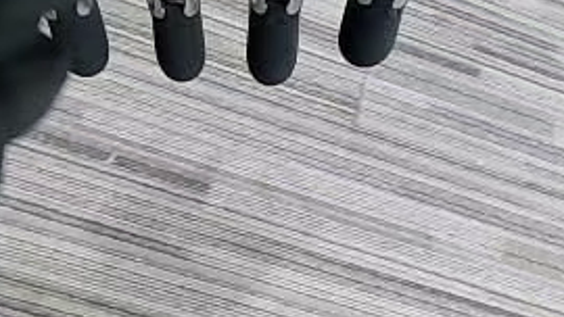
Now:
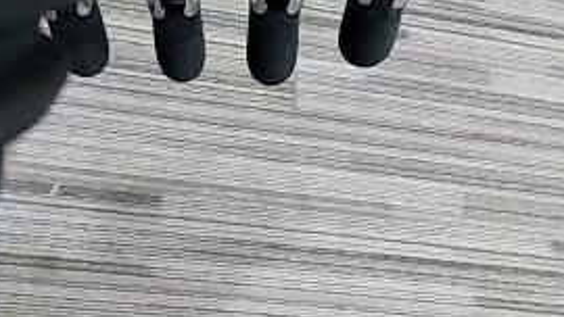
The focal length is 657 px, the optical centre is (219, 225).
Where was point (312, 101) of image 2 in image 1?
[373, 120]
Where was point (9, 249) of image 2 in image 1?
[58, 206]
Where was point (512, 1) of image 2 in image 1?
out of view
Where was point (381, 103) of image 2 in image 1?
[440, 135]
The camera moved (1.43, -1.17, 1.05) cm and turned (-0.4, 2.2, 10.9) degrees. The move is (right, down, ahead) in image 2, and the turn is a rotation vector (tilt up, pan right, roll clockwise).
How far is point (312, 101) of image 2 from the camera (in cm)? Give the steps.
Same point in image 1: (373, 120)
Lens distortion: small
Corrected for the turn = (373, 120) rotated by (0.4, -2.2, -10.9) degrees = (324, 91)
Disparity in x = 324 − 312 = 12 px
Pixels from centre = 324 − 219 = 105 px
Depth = (focal length × move right − pixels from centre × move ahead) ÷ disparity = (657 × 1.43 − 105 × 1.05) ÷ 12 = (939.51 − 110.25) ÷ 12 = 829.26 ÷ 12 = 69.1 cm
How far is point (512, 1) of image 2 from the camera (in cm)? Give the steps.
Same point in image 1: out of view, so can't triangulate
Depth by eye ≈ 77.3 cm
